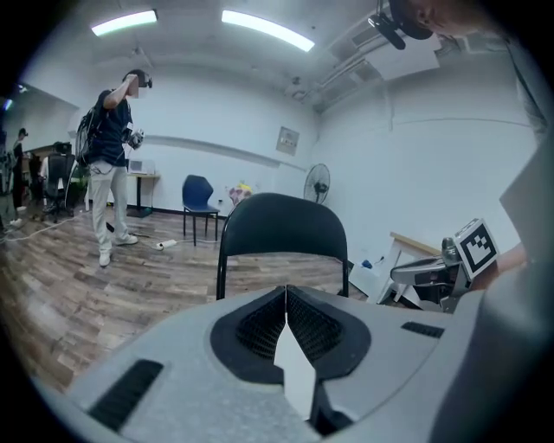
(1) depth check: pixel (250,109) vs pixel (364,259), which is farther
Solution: Pixel (250,109).
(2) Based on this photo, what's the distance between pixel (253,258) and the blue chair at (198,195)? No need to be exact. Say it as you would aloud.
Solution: One hundred fourteen centimetres.
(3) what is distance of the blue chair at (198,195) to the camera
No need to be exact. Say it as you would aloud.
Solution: One hundred sixty-one centimetres.
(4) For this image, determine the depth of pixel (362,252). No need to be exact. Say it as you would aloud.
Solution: One hundred sixty-one centimetres.
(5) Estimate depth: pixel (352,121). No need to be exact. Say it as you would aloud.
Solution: One hundred eighty-one centimetres.
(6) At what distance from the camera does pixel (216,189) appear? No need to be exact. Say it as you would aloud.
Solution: Two hundred forty centimetres.
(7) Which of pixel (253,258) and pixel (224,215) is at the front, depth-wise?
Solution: Pixel (253,258).
